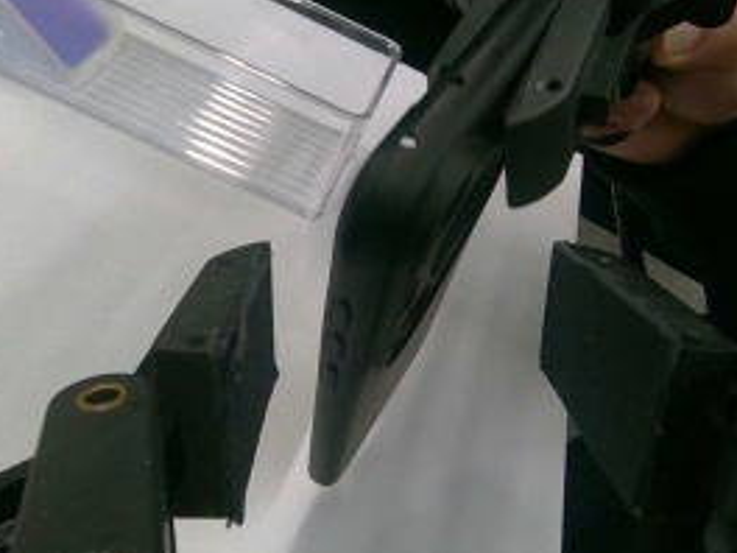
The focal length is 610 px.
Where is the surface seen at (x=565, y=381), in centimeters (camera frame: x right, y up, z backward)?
(3.4, -1.8, -10.5)

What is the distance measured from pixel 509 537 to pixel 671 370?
0.704 feet

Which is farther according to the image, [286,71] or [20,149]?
[286,71]

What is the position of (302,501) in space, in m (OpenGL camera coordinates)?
(-0.026, -0.089, -0.238)

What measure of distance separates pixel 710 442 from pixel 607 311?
0.88 inches

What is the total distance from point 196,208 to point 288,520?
16.9 centimetres

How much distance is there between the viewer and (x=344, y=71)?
46.5 centimetres

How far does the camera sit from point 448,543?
250mm

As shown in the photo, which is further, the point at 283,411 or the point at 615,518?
the point at 615,518

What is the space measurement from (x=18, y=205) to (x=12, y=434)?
117 millimetres

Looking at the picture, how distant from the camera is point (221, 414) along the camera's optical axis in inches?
2.99

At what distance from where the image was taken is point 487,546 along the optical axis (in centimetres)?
25.6

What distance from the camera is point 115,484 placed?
0.056 metres

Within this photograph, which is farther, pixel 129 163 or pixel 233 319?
pixel 129 163

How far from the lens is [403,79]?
488 millimetres

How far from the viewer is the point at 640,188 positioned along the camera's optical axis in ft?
0.865

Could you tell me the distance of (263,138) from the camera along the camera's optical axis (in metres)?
0.374

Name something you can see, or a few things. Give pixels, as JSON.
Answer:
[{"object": "case", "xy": [392, 283]}]
